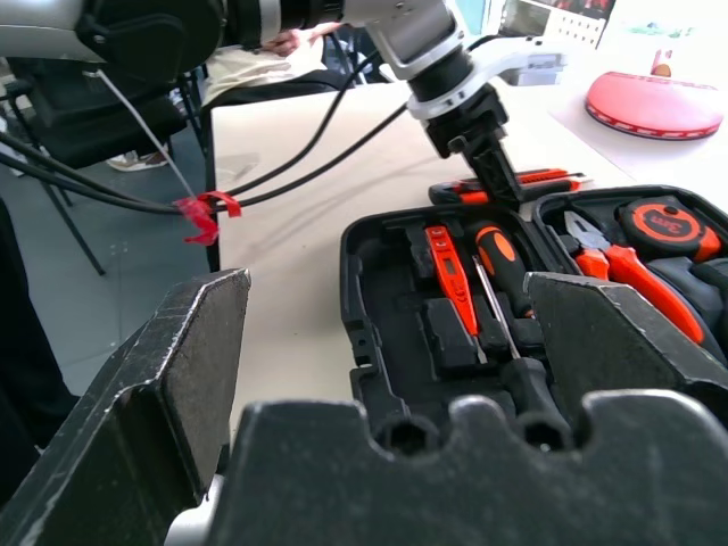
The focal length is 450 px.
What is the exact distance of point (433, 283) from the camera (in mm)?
308

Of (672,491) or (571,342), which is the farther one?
(571,342)

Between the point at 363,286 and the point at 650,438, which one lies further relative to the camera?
the point at 363,286

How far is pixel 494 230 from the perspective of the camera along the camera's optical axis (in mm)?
328

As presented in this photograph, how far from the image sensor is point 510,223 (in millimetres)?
335

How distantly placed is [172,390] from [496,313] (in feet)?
0.80

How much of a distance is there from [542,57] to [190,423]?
33.9cm

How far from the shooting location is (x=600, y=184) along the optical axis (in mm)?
406

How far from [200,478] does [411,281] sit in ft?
0.85

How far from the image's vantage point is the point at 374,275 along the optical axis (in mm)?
322

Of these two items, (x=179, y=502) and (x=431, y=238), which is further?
(x=431, y=238)

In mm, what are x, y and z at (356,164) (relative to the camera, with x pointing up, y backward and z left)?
(102, -438, 2)

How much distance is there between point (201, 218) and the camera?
36.3 centimetres

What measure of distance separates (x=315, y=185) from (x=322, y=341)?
18.1 centimetres

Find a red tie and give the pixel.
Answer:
(201, 214)

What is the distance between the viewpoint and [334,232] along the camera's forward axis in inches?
14.25

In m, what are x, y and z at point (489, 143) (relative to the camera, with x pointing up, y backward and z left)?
(0.092, -0.332, -0.096)

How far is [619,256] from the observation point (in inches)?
11.80
